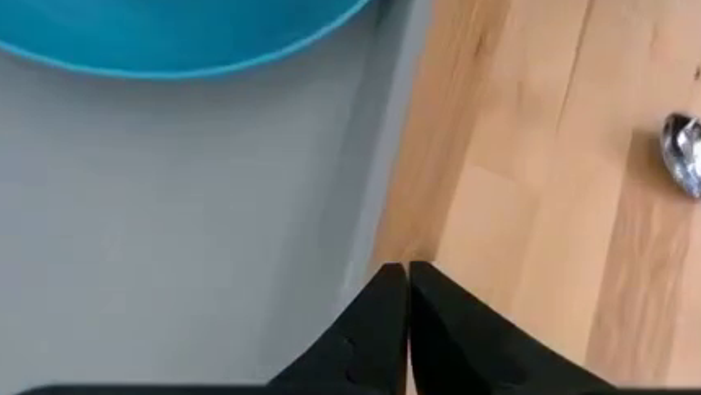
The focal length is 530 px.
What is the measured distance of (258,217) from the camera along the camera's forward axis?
240mm

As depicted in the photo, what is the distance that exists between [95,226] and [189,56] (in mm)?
84

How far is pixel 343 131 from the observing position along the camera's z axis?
25.6cm

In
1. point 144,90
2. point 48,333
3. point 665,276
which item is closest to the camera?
point 48,333

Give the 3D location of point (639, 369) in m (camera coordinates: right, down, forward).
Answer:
(0.147, 0.088, 0.264)

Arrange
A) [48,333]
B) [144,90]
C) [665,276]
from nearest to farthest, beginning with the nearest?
1. [48,333]
2. [144,90]
3. [665,276]

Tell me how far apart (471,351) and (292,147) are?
0.193 meters

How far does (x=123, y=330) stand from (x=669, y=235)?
10.95 inches

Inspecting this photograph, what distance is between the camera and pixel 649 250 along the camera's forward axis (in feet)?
0.915

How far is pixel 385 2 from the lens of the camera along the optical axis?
0.900 feet

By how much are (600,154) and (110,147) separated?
0.816 ft

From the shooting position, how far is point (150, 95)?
24.3cm

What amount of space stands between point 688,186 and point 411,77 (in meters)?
0.166

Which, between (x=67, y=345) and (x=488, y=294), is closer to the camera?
(x=67, y=345)

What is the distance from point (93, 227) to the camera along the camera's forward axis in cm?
22.6

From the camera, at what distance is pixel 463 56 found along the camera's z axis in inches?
11.08

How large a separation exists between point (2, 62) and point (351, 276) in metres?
0.180

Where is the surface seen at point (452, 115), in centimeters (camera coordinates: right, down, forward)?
(5.3, -4.3, 27.3)

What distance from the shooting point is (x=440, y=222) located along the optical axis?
10.22 inches

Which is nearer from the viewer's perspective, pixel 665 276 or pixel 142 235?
pixel 142 235

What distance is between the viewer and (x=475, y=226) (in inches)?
10.34

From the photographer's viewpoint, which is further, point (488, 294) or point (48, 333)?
point (488, 294)

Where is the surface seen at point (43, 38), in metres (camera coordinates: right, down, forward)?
(-0.130, -0.068, 0.225)
